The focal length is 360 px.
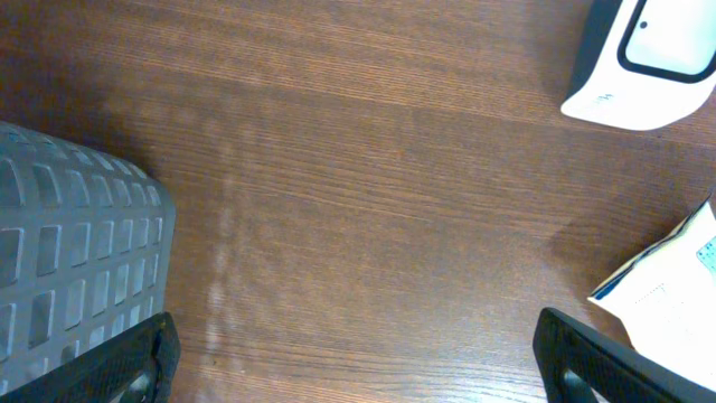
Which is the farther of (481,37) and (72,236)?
(481,37)

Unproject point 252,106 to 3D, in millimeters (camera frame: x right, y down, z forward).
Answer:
(-105, -93, 354)

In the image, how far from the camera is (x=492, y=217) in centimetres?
34.5

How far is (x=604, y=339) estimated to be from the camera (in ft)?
0.251

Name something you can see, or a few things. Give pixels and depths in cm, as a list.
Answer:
- grey basket [67, 258]: 19.5 cm
- packet [671, 296]: 30.1 cm
- scanner [643, 61]: 27.3 cm

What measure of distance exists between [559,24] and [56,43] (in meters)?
0.495

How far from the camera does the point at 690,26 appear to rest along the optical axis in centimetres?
26.6

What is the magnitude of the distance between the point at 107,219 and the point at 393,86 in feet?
0.842

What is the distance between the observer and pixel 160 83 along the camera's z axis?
358 mm

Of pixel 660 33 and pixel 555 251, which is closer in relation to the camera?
pixel 660 33

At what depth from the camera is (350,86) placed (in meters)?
0.349

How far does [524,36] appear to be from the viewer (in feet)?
1.121

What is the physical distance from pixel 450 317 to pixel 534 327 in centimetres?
8.0

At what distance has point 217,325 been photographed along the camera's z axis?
1.164 feet

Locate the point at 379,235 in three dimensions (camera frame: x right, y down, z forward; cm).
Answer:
(1.9, 3.2, 34.8)

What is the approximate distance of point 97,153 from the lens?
250 mm

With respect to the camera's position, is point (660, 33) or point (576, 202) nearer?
point (660, 33)

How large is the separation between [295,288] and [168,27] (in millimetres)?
287
